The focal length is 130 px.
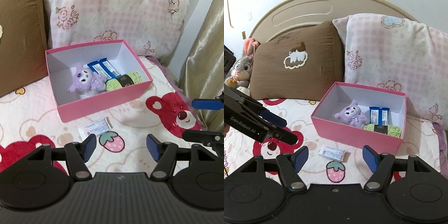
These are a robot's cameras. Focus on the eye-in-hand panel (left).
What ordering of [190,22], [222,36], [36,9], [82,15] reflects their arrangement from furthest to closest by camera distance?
1. [190,22]
2. [222,36]
3. [82,15]
4. [36,9]

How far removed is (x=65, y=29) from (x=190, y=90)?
75.3 centimetres

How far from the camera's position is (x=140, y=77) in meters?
0.422

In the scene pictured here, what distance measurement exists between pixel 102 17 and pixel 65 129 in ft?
1.207

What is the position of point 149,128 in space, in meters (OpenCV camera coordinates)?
(0.124, 0.056, 0.421)

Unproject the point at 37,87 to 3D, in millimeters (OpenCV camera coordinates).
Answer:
(-255, -80, 391)

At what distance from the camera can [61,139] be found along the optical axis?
0.350 m

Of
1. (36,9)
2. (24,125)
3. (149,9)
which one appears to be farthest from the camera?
(149,9)

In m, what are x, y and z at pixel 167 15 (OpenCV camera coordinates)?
(0.226, -0.402, 0.403)

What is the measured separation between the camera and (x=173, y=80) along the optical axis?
0.907 meters

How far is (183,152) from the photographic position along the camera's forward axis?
8.5cm

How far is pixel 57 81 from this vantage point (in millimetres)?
420

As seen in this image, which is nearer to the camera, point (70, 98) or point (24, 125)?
point (24, 125)

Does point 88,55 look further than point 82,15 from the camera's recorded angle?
Yes

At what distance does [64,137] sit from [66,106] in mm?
114

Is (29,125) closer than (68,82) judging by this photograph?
Yes

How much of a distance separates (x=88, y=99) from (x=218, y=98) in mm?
270

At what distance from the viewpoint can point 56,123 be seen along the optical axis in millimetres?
364

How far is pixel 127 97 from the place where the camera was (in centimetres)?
41.1

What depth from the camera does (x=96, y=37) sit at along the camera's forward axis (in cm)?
39.5

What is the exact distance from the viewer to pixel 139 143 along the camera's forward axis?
0.392m

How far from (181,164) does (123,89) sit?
318 mm

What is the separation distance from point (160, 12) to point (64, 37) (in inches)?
14.85
